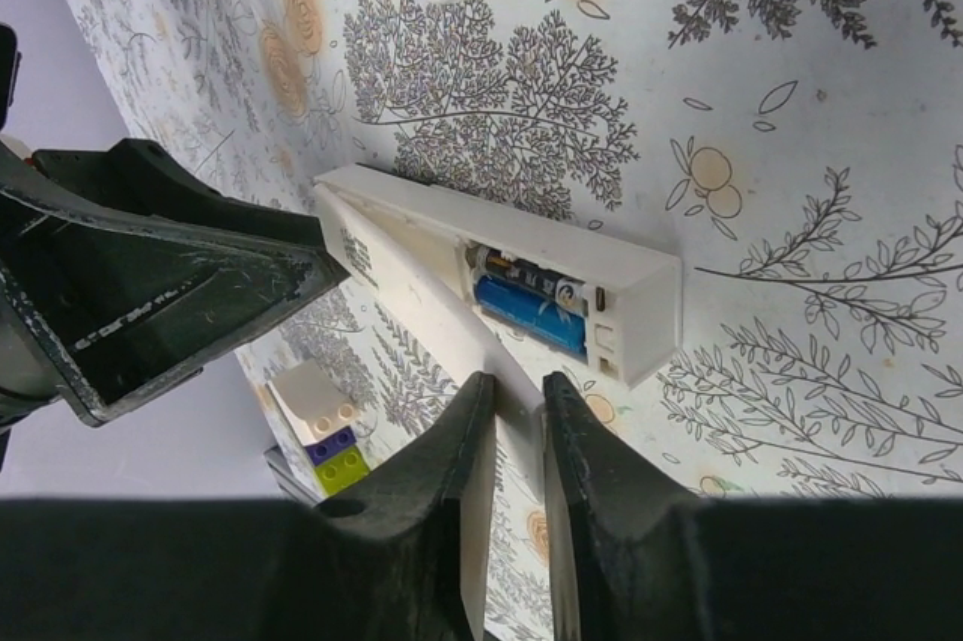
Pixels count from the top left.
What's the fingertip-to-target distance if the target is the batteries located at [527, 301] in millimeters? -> 30 mm
